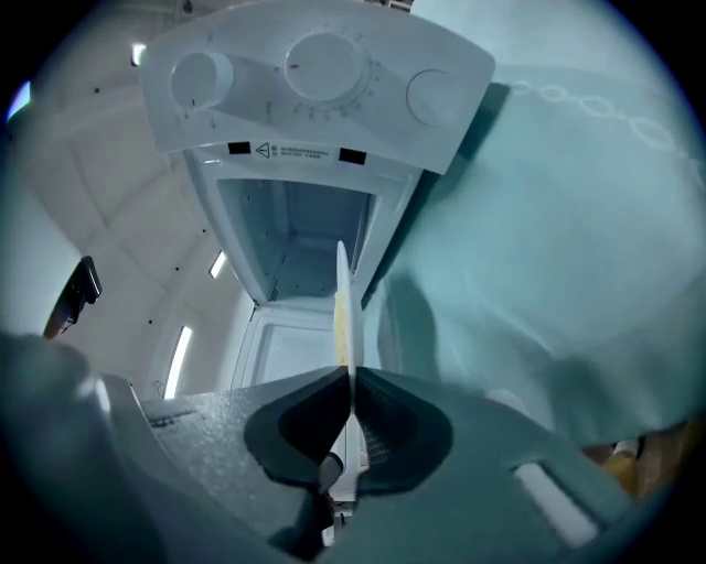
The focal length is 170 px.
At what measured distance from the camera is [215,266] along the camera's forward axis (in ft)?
7.25

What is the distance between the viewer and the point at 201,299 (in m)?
2.64

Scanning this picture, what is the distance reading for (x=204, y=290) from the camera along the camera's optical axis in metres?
2.72

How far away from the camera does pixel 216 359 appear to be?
253.9 cm

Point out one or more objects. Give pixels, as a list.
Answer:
- plate (342, 304)

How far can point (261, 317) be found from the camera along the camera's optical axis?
0.34m

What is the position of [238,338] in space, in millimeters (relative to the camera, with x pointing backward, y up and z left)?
(-2897, -1133, 2360)

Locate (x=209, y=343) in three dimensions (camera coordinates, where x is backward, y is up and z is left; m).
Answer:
(-2.622, -1.215, 2.948)

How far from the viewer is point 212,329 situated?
2.77m

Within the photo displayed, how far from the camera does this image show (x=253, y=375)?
0.28 meters

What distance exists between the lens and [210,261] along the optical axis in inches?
111.18
